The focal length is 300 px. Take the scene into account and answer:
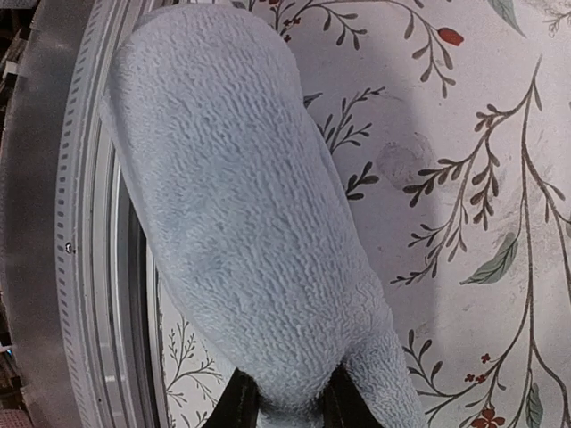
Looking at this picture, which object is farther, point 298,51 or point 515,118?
point 298,51

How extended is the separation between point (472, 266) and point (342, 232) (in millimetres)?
60

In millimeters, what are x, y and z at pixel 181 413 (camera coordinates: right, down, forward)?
(-71, 135, 164)

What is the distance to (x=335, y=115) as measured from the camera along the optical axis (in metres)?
0.122

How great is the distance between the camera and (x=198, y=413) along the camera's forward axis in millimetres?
158

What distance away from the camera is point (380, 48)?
4.42 inches

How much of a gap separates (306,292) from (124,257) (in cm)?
17.1

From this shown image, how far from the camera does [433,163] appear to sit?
0.342 ft

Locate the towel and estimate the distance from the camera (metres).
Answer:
(241, 214), 0.072 metres

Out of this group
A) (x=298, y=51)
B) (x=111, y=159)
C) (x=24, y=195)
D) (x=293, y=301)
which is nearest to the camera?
(x=293, y=301)

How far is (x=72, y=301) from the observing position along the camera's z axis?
22.5 centimetres

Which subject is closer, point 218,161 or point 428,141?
point 218,161

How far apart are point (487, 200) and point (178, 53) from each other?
0.112 metres

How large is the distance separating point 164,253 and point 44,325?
14.29 inches

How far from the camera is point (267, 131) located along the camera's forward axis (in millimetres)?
73

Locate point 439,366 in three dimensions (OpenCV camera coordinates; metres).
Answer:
(0.061, 0.062, 0.101)

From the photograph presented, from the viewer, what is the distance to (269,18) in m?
0.136

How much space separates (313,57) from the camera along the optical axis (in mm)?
126
